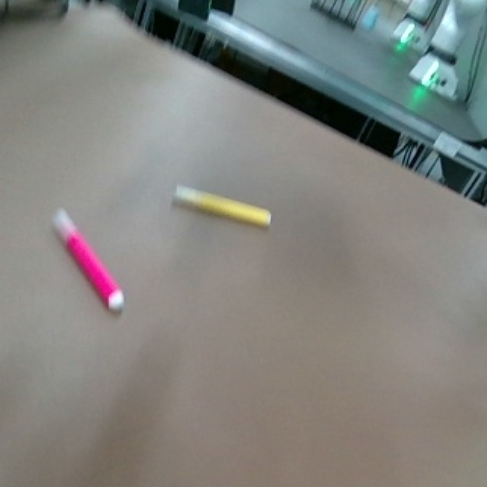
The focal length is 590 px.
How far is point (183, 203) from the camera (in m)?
0.75
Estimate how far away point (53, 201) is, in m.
0.62
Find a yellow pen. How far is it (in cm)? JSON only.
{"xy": [214, 204], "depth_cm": 76.2}
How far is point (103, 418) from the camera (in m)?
0.44
